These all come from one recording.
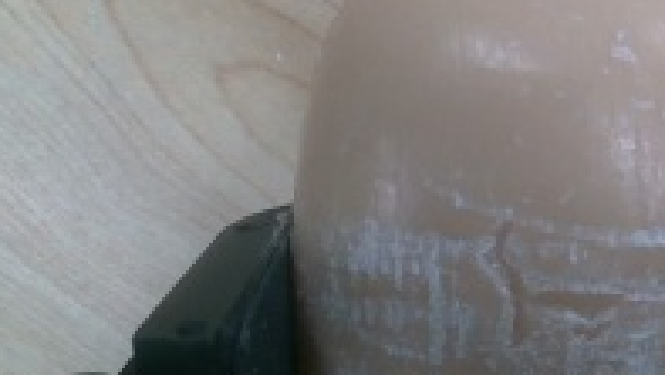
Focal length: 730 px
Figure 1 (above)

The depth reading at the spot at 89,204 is 0.130 meters.
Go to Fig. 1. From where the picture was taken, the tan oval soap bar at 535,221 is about 0.068 meters away.
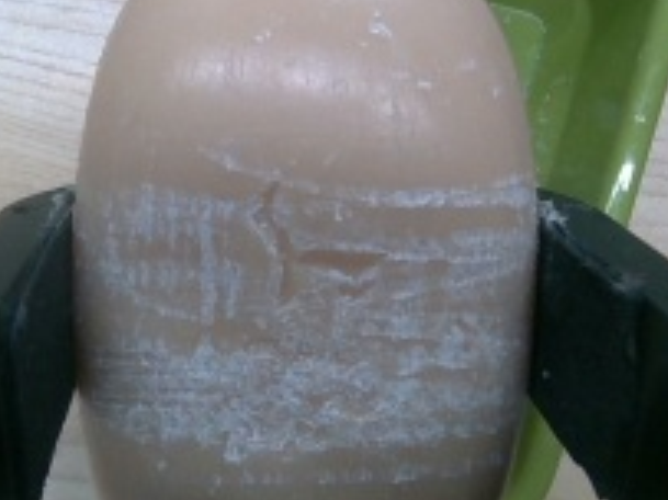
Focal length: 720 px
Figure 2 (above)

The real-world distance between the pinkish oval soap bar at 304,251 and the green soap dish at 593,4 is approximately 0.108 meters.
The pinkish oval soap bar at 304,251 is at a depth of 0.071 meters.
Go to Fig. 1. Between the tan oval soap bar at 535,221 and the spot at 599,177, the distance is 0.007 meters.
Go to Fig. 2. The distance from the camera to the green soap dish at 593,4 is 0.150 meters.
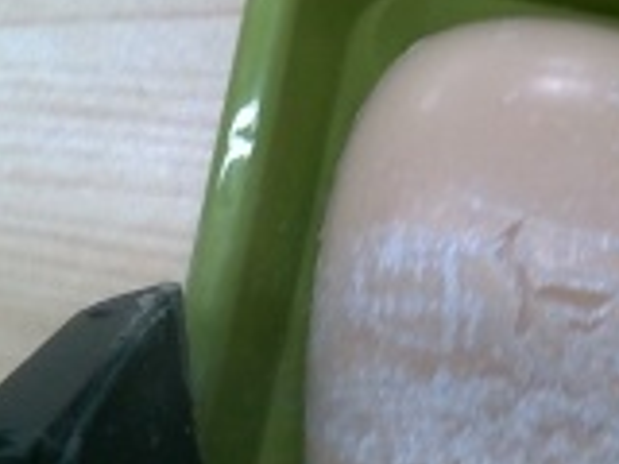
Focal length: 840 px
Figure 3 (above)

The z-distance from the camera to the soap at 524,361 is 0.069 meters.
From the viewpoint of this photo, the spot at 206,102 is 0.148 meters away.
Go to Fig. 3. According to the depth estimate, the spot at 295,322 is 0.120 meters from the camera.
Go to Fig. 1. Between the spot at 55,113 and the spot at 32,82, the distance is 0.006 meters.
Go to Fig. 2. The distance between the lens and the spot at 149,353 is 0.077 meters.
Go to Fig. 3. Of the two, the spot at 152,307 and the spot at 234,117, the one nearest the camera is the spot at 152,307.
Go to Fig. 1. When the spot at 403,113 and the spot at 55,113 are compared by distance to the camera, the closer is the spot at 403,113.
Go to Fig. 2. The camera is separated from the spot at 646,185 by 0.174 meters.
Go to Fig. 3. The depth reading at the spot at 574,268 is 0.067 meters.
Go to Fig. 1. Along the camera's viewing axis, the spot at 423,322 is 0.073 meters out.
